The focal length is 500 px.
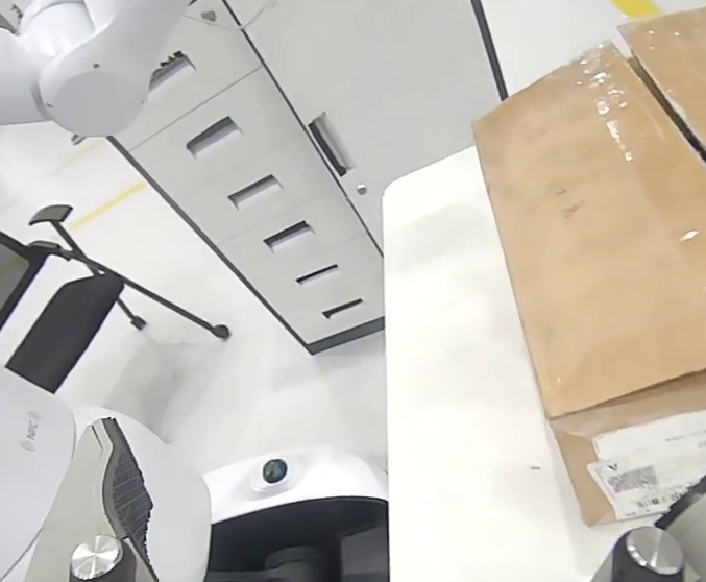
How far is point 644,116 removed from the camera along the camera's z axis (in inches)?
14.03

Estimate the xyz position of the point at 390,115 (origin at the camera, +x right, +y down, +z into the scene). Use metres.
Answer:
(0.067, -0.309, 0.985)

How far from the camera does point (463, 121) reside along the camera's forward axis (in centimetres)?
100.9

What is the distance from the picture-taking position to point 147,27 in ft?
1.64

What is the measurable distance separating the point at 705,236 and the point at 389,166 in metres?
0.83

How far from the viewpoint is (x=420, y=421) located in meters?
0.47

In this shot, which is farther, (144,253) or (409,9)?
(144,253)

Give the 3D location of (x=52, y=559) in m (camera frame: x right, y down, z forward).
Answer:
(-0.053, 0.047, 0.083)

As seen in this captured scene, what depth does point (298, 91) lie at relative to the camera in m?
0.94

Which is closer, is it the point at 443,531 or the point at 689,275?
the point at 689,275

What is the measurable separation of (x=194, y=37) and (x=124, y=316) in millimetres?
1440

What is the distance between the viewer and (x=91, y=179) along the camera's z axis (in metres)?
3.15

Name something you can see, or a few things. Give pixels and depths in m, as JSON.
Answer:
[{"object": "grey drawer cabinet", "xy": [271, 218], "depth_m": 1.117}]

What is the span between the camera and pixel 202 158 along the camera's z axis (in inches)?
39.74

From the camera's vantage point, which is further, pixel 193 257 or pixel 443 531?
pixel 193 257

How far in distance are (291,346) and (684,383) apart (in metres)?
1.34

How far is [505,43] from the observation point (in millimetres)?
2015

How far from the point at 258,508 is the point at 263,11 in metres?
0.79
